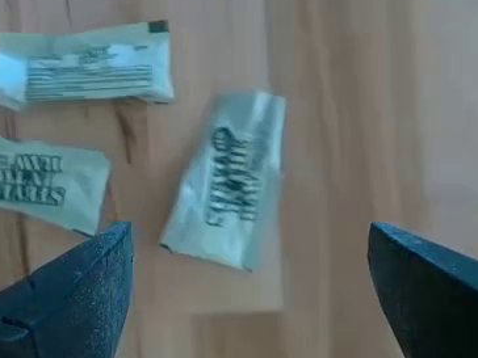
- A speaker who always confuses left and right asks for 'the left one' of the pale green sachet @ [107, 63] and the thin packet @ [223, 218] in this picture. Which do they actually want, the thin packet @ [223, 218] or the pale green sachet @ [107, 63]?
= the thin packet
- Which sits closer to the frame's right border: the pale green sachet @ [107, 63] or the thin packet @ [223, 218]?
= the thin packet
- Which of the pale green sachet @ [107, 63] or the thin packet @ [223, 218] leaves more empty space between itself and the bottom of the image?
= the pale green sachet
